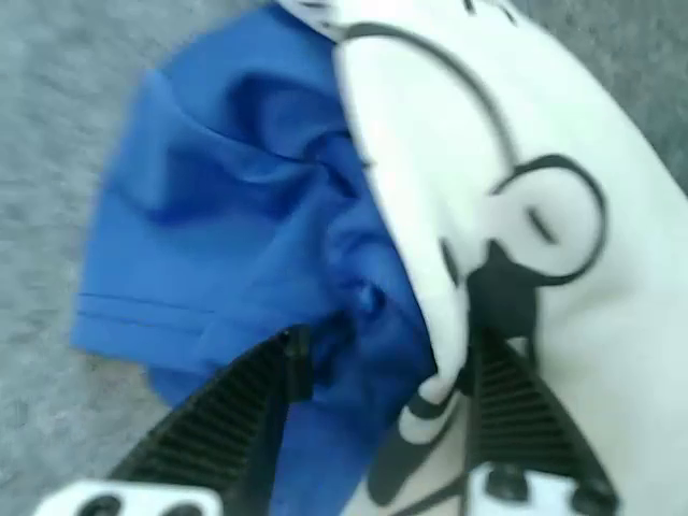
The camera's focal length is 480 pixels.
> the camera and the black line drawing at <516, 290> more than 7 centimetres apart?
yes
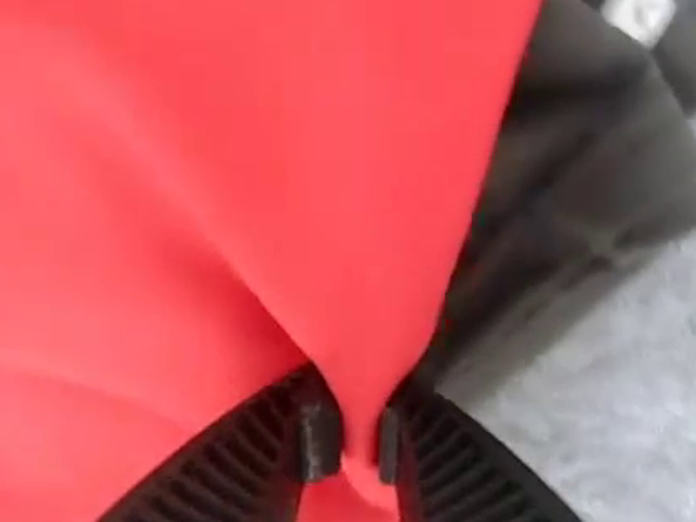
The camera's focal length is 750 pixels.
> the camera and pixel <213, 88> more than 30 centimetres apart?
no
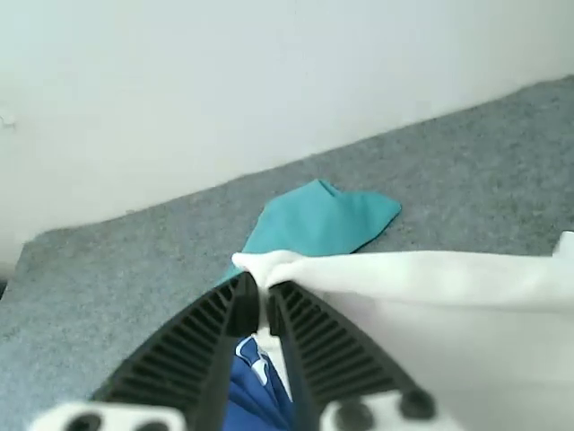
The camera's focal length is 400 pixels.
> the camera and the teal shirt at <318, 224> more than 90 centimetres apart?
no
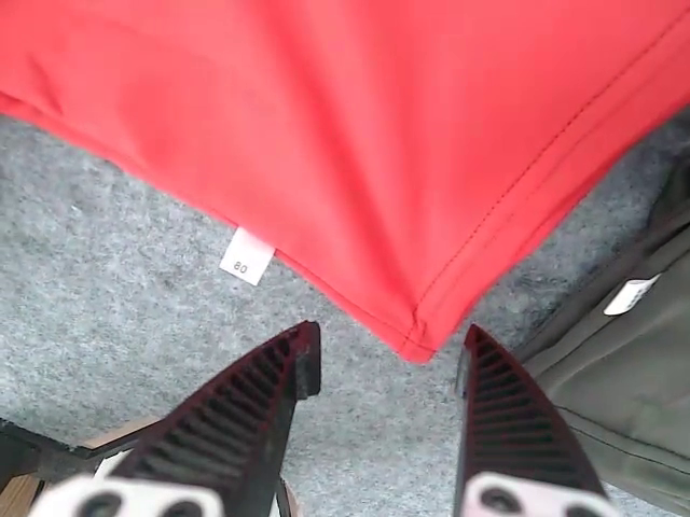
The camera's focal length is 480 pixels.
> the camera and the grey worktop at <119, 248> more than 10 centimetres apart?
yes
